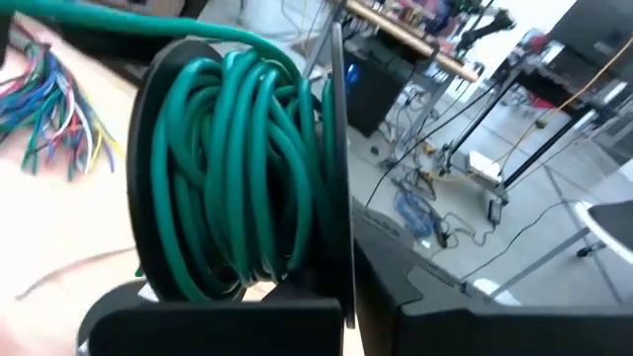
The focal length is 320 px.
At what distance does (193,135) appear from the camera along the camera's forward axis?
3.58 inches

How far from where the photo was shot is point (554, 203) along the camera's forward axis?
3350 millimetres

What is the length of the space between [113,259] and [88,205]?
0.06 metres

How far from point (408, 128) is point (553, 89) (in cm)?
99.6

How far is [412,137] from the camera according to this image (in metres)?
2.60

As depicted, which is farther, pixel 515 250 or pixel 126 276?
pixel 515 250

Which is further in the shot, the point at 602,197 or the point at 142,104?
the point at 602,197

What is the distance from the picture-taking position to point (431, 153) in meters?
2.78

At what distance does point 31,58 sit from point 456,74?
2.11 meters

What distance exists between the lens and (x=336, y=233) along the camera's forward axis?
91mm

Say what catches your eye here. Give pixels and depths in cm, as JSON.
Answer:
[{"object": "coil", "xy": [237, 169], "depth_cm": 8.4}]

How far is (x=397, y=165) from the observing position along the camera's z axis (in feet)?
7.65

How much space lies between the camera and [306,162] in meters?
0.09

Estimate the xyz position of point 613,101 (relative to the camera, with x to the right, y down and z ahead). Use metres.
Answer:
(1.782, -0.473, 1.915)

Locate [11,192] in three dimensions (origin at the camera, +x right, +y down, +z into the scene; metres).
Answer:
(-0.250, 0.010, 0.259)

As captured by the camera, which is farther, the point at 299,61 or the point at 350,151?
the point at 299,61

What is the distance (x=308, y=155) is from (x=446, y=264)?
6.080ft

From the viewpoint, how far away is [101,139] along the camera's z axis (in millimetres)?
332
